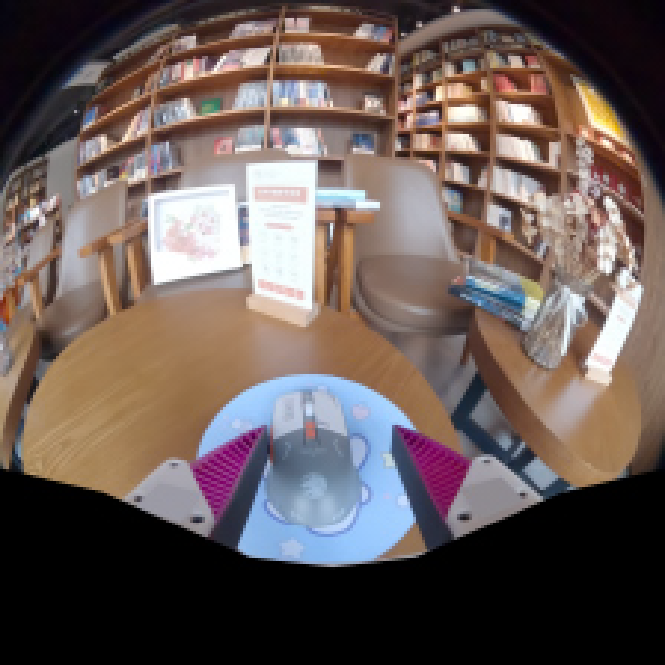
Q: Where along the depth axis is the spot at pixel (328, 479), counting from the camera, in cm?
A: 15.0 cm.
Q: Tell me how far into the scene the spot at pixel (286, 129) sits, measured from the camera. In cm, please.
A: 128.8 cm.
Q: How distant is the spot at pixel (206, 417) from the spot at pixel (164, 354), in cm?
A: 12.7 cm.
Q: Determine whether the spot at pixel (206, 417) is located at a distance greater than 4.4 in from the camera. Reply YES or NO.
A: YES.
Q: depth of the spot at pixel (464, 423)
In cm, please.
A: 71.6 cm.
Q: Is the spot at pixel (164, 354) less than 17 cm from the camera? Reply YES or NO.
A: NO.
